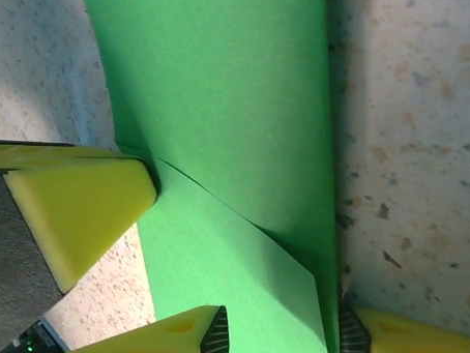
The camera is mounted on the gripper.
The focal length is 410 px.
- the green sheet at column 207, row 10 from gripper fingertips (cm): 7
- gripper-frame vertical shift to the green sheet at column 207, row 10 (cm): 7 up
